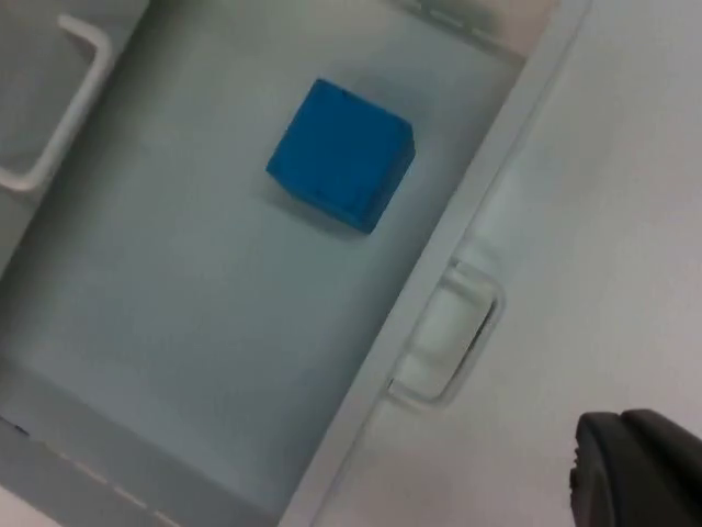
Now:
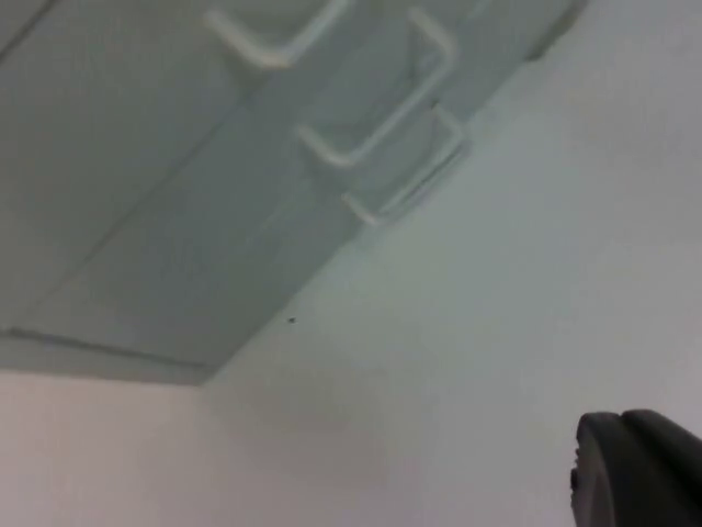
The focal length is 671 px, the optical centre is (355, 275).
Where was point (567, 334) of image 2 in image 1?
[360, 281]
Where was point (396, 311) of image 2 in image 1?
[201, 320]
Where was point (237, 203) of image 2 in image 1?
out of view
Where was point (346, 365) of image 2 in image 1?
[170, 390]
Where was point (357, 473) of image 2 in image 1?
[211, 491]
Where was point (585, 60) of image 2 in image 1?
[294, 23]
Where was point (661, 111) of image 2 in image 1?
[375, 44]
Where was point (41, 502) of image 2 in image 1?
out of view
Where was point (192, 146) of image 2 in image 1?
out of view
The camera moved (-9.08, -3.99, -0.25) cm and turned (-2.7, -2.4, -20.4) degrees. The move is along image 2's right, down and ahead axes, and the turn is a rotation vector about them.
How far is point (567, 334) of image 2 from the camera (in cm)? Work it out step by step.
Same point in image 1: (360, 281)
Lens distortion: small
Without the rotation = (360, 281) rotated by (2.7, 2.4, 20.4) degrees = (391, 256)
Parallax in x = 391 - 567 = -176 px
Pixels from centre = 391 - 355 = 36 px
Depth = (focal length * move right - pixels from centre * move ahead) / parallax = (671 * (-9.08) - 36 * (-0.25)) / (-176) = (-6092.68 - (-9)) / (-176) = -6083.68 / (-176) = 34.6 cm
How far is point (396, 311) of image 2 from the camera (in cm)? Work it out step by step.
Same point in image 1: (201, 320)
Lens distortion: small
Without the rotation = (201, 320) rotated by (2.7, 2.4, 20.4) degrees = (229, 238)
Parallax in x = 229 - 396 = -167 px
Pixels from centre = 229 - 355 = -126 px
Depth = (focal length * move right - pixels from centre * move ahead) / parallax = (671 * (-9.08) - (-126) * (-0.25)) / (-167) = (-6092.68 - 31.5) / (-167) = -6124.18 / (-167) = 36.7 cm
